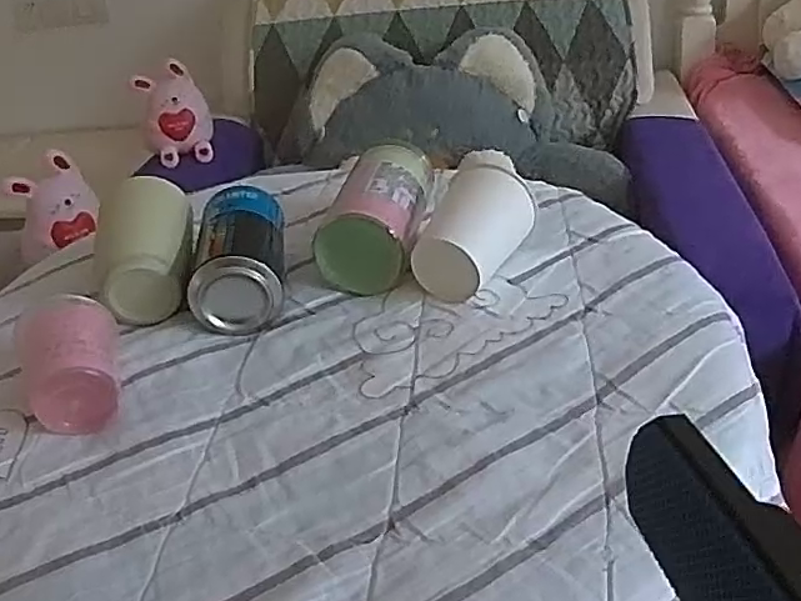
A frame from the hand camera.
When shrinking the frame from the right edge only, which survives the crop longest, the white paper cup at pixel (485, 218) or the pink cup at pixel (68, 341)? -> The pink cup.
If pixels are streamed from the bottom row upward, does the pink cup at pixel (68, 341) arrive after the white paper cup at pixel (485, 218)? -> No.
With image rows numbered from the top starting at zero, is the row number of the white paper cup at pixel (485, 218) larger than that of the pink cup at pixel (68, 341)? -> No.
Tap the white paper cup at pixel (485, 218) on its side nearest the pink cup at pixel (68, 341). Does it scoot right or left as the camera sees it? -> Right.
